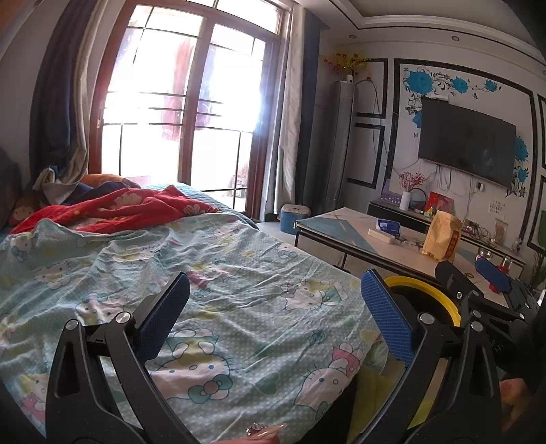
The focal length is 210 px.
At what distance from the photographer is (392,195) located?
85.69 inches

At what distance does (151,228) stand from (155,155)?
1.327 metres

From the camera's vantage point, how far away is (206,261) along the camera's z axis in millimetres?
413

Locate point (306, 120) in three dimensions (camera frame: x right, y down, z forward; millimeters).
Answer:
(372, -1081, 2135)

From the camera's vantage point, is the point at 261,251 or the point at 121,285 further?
the point at 261,251

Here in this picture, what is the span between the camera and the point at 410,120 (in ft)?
6.306

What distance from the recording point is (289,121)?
6.491 feet

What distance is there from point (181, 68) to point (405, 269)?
7.046 ft

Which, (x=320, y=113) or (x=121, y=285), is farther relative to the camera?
(x=320, y=113)

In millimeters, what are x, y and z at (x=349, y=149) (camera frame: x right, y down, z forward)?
(980, -874, 2484)

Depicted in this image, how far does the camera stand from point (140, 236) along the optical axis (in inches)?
17.11

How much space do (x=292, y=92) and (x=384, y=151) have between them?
1.324m

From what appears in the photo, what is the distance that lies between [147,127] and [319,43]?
2.311 m

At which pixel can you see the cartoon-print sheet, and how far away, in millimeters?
(238,273), 393 millimeters

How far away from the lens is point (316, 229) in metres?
1.107

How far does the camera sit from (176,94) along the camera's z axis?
4.708ft

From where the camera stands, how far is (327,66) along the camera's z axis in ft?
7.170
